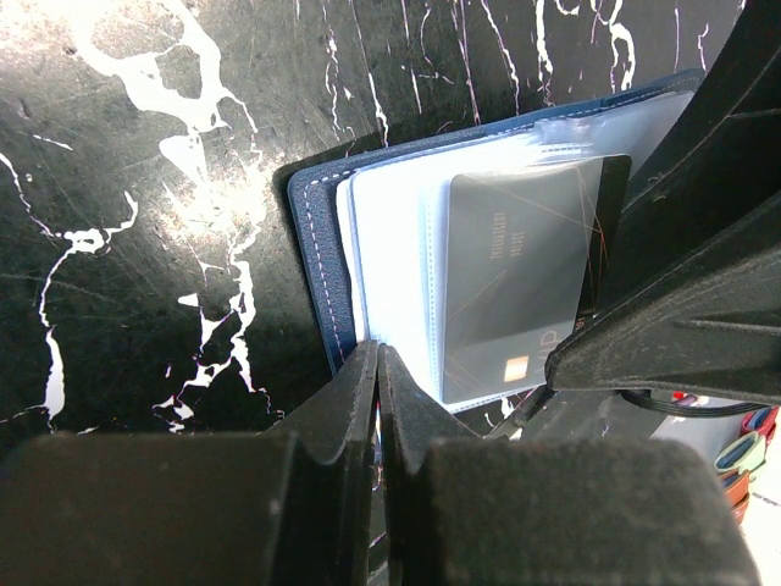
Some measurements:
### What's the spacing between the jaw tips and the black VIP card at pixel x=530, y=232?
Something like 60 mm.

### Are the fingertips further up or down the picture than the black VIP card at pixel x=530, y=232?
The fingertips are further down in the picture.

